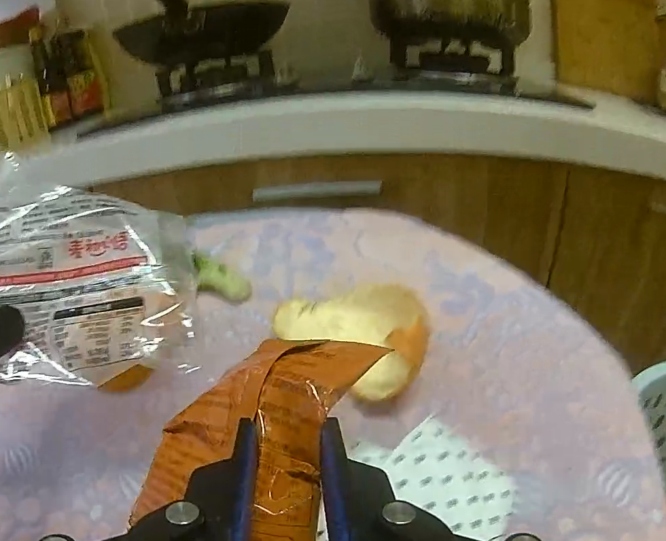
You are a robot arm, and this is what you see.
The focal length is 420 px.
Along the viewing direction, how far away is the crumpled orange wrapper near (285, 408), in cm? Close to 12.8 cm.
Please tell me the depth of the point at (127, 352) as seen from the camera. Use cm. The depth is 14.2 cm.
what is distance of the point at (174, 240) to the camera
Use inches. Maybe 7.2 in.
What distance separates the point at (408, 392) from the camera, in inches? The depth is 8.9 in.
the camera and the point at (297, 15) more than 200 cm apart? No.
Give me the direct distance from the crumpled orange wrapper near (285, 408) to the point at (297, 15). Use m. It comes to 0.956 m.
